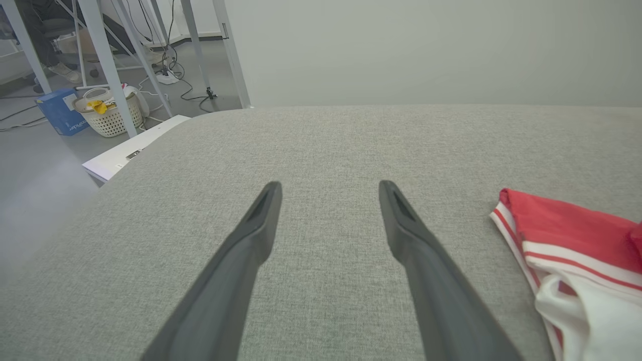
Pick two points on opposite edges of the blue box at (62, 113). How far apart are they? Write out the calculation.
True span ≈ 19.6 cm
Opposite edges: (53, 91), (72, 134)
Apparent span = √((72 - 53)² + (134 - 91)²) = 47 px
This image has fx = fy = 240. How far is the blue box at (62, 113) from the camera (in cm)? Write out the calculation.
Depth = focal length × true span / apparent span = 240 × 19.6 / 47 = 100.1 cm
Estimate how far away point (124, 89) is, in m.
1.05
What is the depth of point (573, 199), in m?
0.19
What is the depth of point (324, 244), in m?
0.18
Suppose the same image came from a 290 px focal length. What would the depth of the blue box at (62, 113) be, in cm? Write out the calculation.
Depth = focal length × true span / apparent span = 290 × 19.6 / 47 = 120.9 cm
